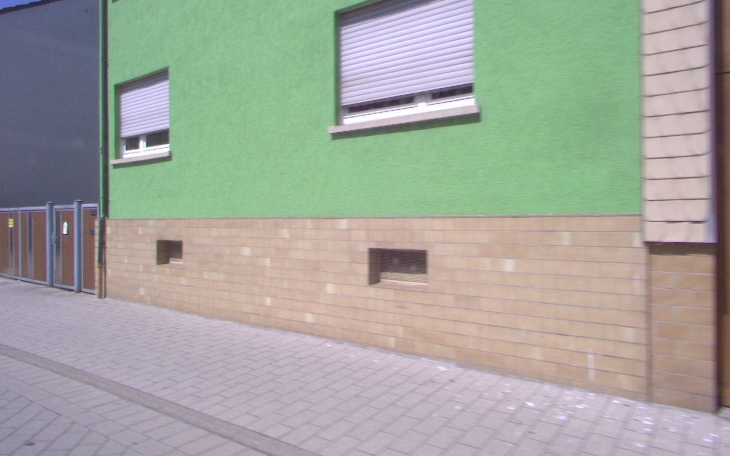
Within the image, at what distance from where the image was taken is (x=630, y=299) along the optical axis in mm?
3824

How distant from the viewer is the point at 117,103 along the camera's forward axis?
8953 mm

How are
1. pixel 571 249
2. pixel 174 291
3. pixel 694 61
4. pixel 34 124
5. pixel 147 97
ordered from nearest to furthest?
pixel 694 61, pixel 571 249, pixel 174 291, pixel 147 97, pixel 34 124

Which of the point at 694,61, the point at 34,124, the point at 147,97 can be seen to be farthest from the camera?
the point at 34,124

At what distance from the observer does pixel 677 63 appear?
141 inches

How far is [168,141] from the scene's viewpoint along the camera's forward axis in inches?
345

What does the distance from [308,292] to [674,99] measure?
4203mm

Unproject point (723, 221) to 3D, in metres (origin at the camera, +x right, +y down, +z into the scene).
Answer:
(2.79, -0.05, 3.73)

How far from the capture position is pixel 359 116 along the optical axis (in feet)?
18.8

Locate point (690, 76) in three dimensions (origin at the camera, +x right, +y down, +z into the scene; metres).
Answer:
(2.42, -1.08, 3.55)

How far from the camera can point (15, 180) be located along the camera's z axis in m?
13.9

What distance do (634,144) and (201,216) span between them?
5831 mm

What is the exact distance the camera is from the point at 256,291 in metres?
6.57

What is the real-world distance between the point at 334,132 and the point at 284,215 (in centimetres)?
132

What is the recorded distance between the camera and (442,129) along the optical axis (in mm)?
4888

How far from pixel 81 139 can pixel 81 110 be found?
85 centimetres

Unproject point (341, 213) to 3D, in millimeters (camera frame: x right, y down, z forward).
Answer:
(-267, -167, 5737)

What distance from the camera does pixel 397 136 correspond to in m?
5.22

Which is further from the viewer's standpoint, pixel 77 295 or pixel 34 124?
pixel 34 124

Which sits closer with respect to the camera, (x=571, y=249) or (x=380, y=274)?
(x=571, y=249)

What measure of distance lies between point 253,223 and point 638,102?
467 cm

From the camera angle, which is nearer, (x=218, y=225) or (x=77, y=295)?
(x=218, y=225)

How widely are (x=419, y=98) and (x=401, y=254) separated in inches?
64.8
